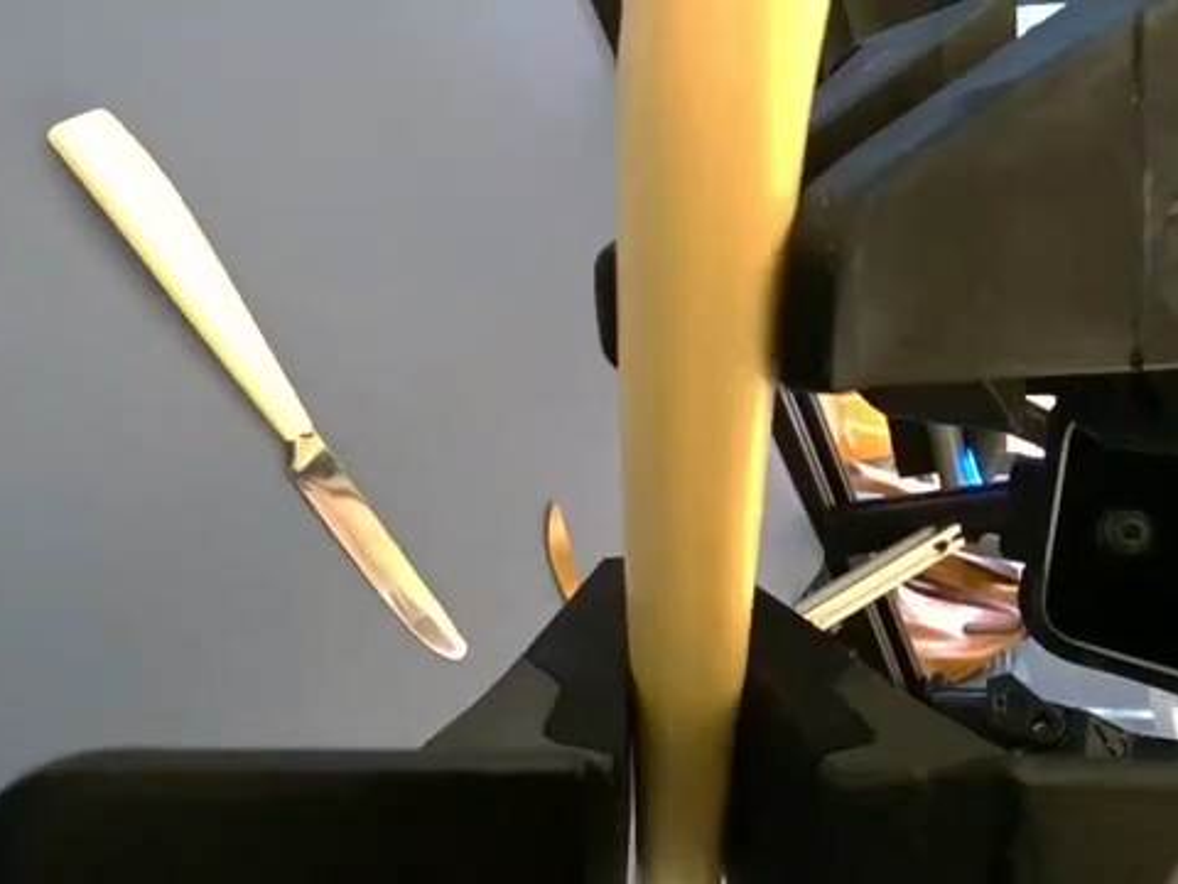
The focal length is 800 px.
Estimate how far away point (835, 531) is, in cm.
63.6
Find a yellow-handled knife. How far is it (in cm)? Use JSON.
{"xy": [123, 180], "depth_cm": 22.4}
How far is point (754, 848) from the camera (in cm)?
7.3
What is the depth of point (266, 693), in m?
0.244
